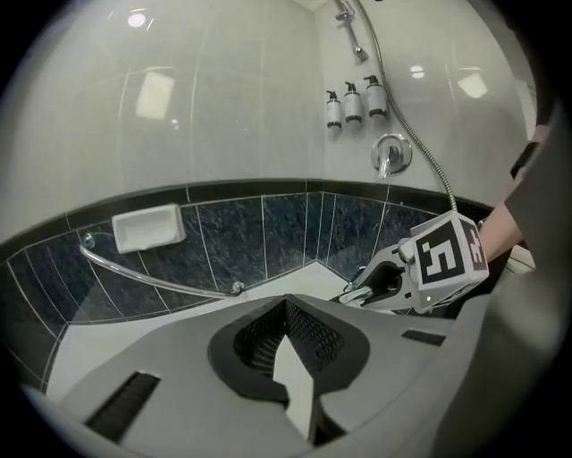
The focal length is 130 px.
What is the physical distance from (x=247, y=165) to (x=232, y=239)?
27.3cm

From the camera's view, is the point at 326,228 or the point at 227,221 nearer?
the point at 227,221

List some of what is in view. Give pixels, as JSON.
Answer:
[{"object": "shower rail", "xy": [349, 22]}]

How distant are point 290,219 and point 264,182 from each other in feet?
0.687

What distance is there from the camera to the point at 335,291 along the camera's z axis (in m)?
0.628

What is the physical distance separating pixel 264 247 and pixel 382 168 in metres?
0.523

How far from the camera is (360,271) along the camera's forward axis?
52.9 centimetres

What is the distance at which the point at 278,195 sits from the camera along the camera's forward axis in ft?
1.763

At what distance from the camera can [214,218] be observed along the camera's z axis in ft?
1.412

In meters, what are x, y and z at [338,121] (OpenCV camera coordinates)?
(0.221, -0.419, 0.435)

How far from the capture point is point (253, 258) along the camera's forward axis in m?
0.561

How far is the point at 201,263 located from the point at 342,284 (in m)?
0.658

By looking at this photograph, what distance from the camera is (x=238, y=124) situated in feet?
1.224

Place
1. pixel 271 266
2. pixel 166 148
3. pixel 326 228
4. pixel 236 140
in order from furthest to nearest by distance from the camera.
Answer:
pixel 326 228 > pixel 271 266 > pixel 236 140 > pixel 166 148

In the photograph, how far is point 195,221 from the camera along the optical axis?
15.65 inches

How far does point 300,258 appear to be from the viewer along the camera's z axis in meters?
0.722

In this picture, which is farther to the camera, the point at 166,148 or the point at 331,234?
the point at 331,234

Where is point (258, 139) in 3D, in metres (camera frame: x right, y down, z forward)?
(-0.085, -0.309, 0.425)
